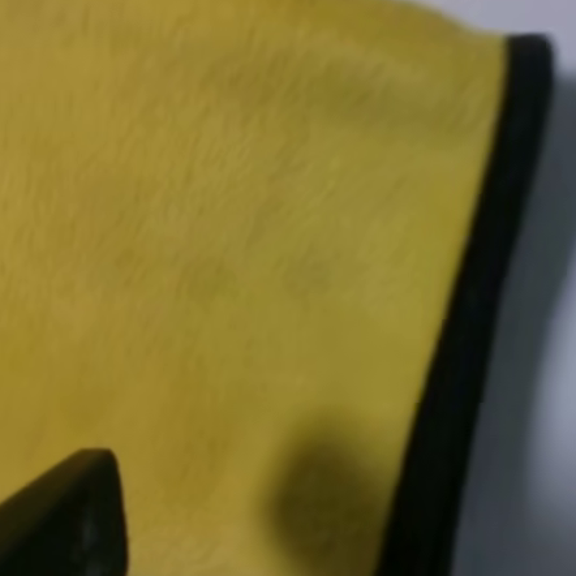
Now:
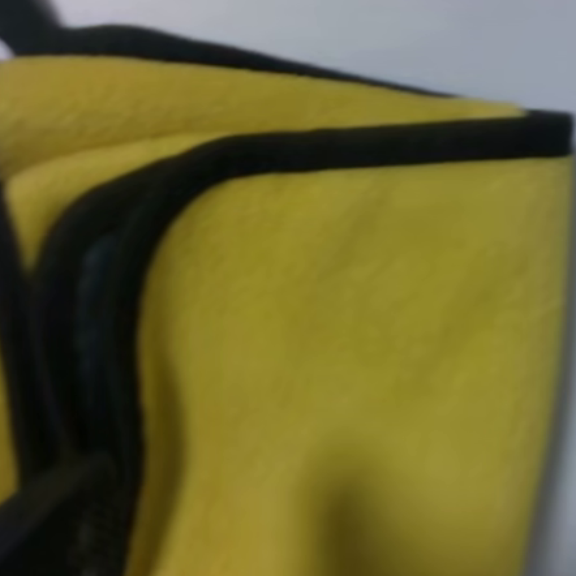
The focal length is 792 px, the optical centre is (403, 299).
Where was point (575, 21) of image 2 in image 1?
out of view
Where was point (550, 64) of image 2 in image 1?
out of view
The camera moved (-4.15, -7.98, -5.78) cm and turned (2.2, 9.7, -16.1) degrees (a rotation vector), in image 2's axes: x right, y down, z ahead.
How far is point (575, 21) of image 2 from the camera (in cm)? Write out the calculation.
Match in image 1: out of view, so can't triangulate
Estimated depth ≈ 22.1 cm
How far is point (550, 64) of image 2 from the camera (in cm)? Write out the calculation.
Match in image 1: out of view, so can't triangulate
Estimated depth ≈ 22.3 cm
